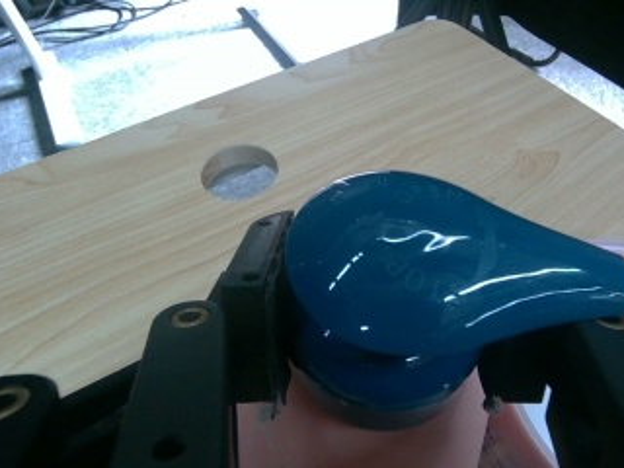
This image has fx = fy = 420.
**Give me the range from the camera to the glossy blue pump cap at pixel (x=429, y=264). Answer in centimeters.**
7.1

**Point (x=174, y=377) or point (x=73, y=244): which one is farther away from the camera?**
point (x=73, y=244)

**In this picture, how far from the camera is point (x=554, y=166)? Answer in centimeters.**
27.0

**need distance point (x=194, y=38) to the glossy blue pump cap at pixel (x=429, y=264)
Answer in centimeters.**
168.0

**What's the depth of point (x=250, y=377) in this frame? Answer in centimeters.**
8.1

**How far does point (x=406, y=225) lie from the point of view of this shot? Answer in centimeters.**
7.5

